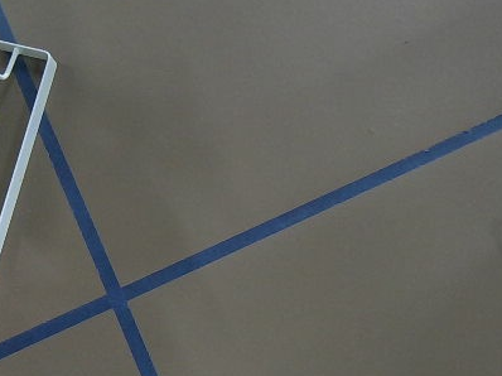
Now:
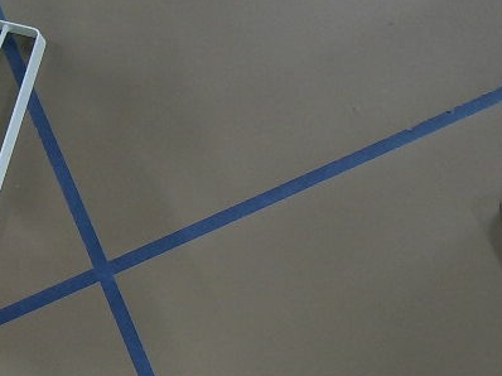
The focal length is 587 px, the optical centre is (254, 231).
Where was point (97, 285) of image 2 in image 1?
[111, 312]
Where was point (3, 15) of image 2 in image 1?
[13, 37]
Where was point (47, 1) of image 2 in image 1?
[57, 23]
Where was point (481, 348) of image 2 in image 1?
[501, 374]
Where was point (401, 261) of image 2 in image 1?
[419, 286]
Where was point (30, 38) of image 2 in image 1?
[41, 60]
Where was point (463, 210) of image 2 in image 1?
[481, 232]
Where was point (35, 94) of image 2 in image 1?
[47, 117]
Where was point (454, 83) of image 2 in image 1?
[471, 103]
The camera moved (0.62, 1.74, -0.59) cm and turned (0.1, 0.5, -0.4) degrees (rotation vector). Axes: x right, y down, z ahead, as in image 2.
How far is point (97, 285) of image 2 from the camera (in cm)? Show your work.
Same point in image 1: (111, 312)
Lens distortion: small
Corrected for the turn = (111, 312) rotated by (-0.1, -0.5, 0.4) degrees = (105, 312)
Disparity in y = 312 - 285 = 27 px
Pixels from centre = 312 - 231 = 81 px
Depth = (focal length * move down - pixels from centre * move ahead) / disparity = (587 * 1.74 - 81 * (-0.59)) / 27 = (1021.38 - (-47.79)) / 27 = 1069.17 / 27 = 39.6 cm
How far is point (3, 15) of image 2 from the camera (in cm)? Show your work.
Same point in image 1: (13, 37)
Lens distortion: small
Corrected for the turn = (13, 37) rotated by (-0.1, -0.5, 0.4) degrees = (8, 36)
Disparity in y = 36 - 15 = 21 px
Pixels from centre = 36 - 231 = -195 px
Depth = (focal length * move down - pixels from centre * move ahead) / disparity = (587 * 1.74 - (-195) * (-0.59)) / 21 = (1021.38 - 115.05) / 21 = 906.33 / 21 = 43.2 cm
